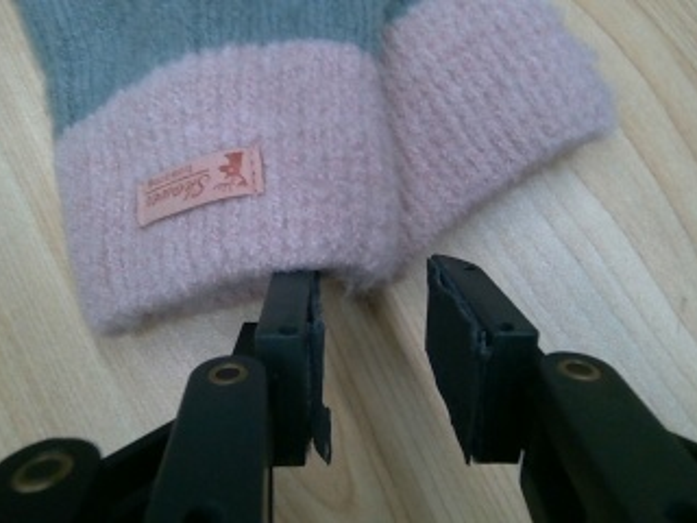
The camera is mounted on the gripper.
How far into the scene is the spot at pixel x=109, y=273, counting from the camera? 12 centimeters.
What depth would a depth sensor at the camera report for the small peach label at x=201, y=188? 11 centimeters, roughly.
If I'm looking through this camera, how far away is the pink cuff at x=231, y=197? 11 centimeters, roughly.
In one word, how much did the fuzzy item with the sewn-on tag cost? Unknown
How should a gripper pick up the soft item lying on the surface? Pinch a fold of the fabric gently and lift slowly so the fibres don't snag.
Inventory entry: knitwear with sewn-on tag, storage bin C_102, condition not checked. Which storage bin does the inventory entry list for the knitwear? Bin C_102
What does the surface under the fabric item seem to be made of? It seems to be made of light wood or a wood-look laminate.
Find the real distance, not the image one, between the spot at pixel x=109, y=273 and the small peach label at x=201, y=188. Somewhere around 3 centimeters.
